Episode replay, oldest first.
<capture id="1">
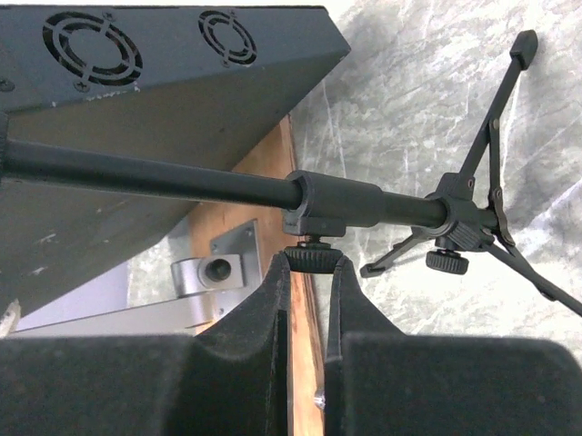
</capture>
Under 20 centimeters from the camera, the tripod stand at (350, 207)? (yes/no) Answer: yes
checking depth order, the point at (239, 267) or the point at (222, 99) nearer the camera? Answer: the point at (222, 99)
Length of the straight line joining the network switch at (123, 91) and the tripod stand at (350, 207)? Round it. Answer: 11 centimeters
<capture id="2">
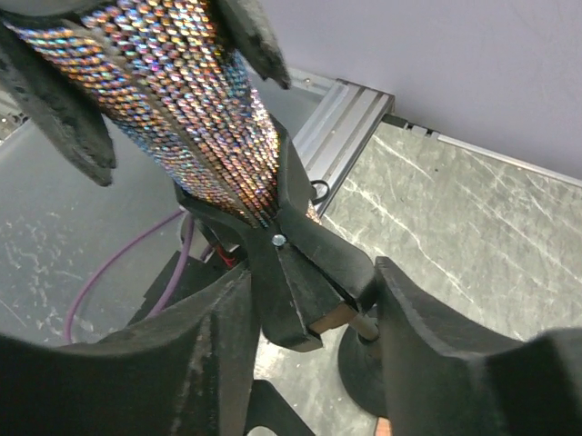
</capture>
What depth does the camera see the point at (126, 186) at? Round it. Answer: 57 centimeters
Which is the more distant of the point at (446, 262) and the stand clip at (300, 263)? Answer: the point at (446, 262)
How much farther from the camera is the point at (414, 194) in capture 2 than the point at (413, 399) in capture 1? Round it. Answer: 46 centimeters
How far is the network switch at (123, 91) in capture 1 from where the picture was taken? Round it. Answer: 17 centimeters
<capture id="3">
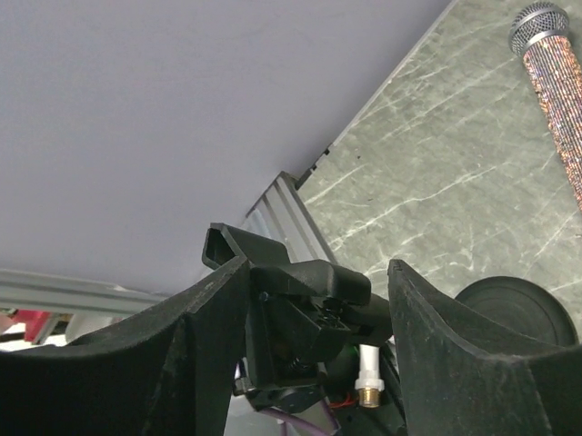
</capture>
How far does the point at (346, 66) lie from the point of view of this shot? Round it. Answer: 52 centimeters
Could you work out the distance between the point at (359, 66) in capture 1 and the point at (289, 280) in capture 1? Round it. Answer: 27 centimeters
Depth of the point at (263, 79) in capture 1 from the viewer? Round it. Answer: 26 centimeters
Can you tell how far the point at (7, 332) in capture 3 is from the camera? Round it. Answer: 126 centimeters
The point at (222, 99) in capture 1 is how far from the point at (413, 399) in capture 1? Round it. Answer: 24 centimeters
